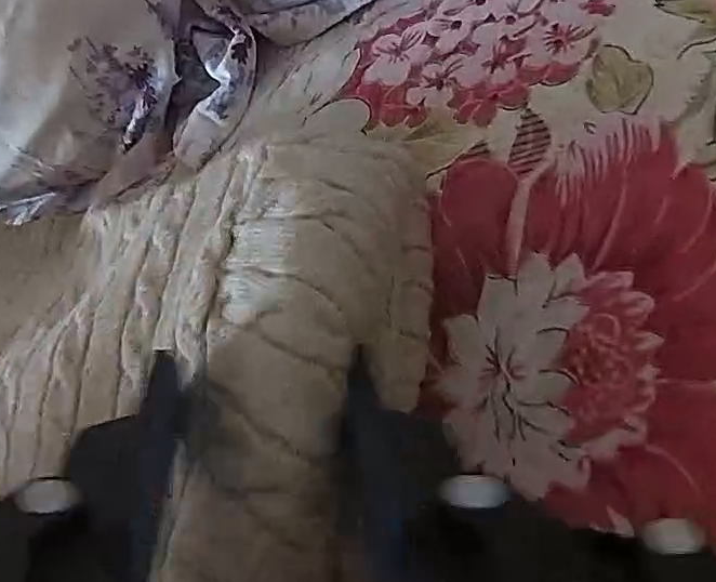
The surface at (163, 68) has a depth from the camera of 24.5 cm.
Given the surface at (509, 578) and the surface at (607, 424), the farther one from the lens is the surface at (607, 424).
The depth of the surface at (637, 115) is 15.7 cm.
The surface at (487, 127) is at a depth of 18.3 cm.
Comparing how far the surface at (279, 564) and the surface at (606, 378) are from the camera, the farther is the surface at (606, 378).
